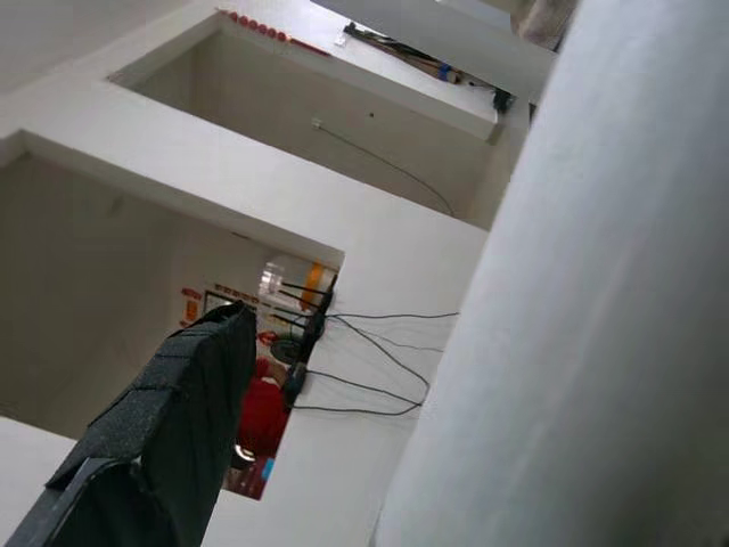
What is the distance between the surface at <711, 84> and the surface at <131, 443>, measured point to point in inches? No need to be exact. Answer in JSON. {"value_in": 4}
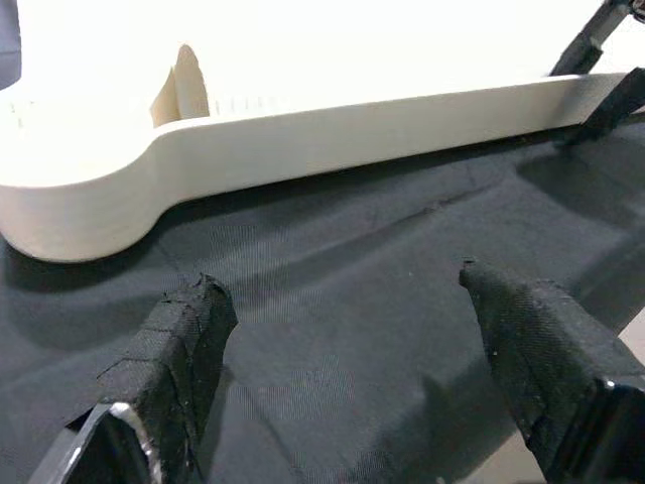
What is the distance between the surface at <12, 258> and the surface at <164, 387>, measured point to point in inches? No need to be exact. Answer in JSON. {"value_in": 5}
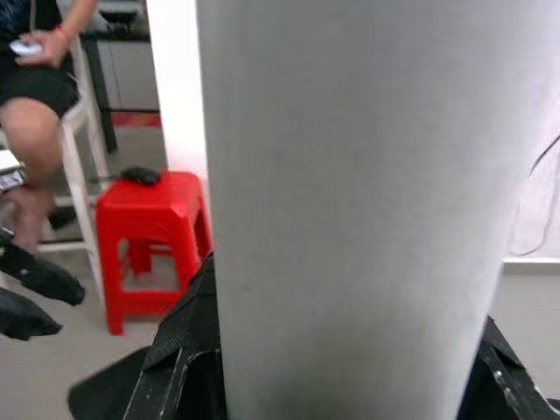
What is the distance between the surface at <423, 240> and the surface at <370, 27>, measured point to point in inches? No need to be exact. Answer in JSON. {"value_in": 1}
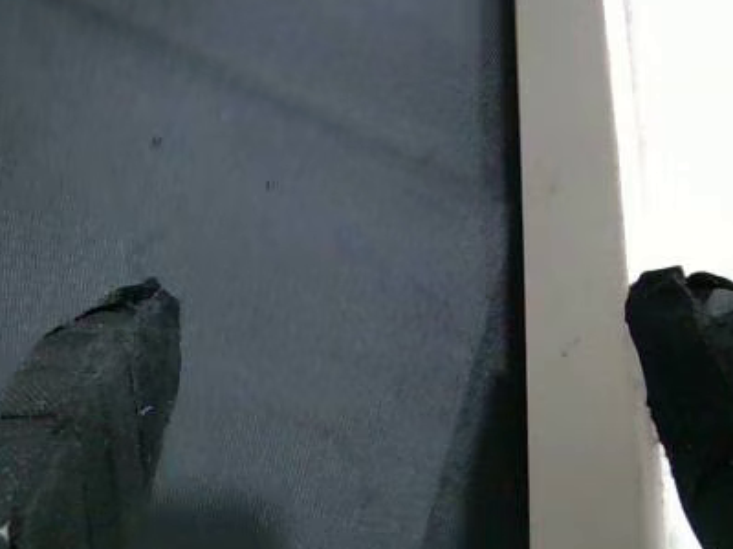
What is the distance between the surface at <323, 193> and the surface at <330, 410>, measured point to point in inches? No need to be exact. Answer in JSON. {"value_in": 2}
